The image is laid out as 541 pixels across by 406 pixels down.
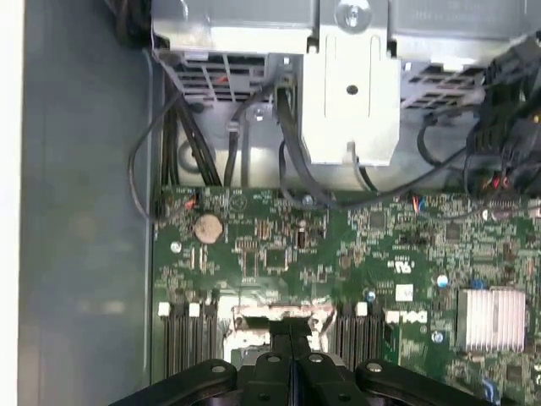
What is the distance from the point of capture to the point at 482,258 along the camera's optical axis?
0.255m

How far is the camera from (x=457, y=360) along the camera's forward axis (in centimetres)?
25.5

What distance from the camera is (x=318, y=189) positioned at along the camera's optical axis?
195 millimetres

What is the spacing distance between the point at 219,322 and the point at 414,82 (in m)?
0.209

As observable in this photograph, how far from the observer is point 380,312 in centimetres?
24.1

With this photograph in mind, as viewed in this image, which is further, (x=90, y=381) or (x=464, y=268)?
(x=464, y=268)

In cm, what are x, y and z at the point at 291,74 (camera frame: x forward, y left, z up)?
(18.8, -1.2, 7.5)

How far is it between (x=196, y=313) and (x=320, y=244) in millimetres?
101

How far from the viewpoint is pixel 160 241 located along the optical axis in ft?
0.807

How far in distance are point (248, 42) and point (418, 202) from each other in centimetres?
15.5

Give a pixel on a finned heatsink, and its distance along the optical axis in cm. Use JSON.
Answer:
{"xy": [490, 318], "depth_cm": 24.6}

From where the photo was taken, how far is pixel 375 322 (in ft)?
0.812

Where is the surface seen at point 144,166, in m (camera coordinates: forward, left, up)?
(0.229, 0.087, 0.028)

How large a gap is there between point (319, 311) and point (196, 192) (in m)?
0.126

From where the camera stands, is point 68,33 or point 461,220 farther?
point 461,220

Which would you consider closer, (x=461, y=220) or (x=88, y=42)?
(x=88, y=42)

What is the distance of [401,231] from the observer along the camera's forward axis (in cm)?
25.2

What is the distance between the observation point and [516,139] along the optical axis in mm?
171
